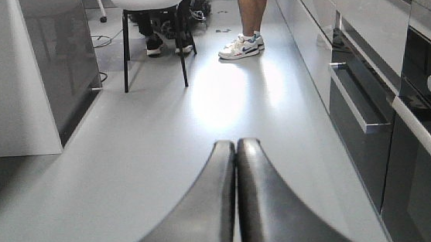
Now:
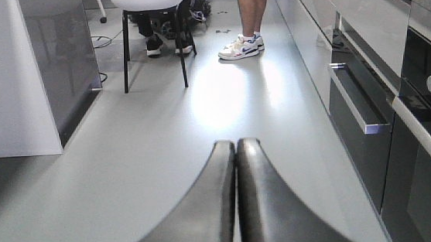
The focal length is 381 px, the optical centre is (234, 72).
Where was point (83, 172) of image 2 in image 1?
[83, 172]
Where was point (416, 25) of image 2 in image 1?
[417, 25]
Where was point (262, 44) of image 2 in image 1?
[262, 43]
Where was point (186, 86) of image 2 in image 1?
[186, 85]
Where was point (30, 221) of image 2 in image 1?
[30, 221]
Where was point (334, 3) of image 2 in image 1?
[334, 2]
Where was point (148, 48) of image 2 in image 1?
[149, 47]
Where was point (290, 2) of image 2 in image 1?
[290, 2]
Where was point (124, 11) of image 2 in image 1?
[125, 11]
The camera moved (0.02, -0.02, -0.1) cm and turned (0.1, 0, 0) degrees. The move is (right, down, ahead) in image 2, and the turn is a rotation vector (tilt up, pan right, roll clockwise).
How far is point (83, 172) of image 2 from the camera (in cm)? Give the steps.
In image 1: (83, 172)
Lens distortion: small
With the camera's turn undone = (83, 172) rotated by (-0.1, 0, 0) degrees = (83, 173)
Disparity in y = 173 − 172 = 1 px, too small to triangulate
Depth ≈ 159.0 cm
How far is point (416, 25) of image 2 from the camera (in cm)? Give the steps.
In image 1: (417, 25)
Lens distortion: small
With the camera's turn undone = (417, 25) rotated by (-0.1, 0, 0) degrees = (417, 26)
Disparity in x = 417 − 416 = 1 px, too small to triangulate
Depth ≈ 79.3 cm
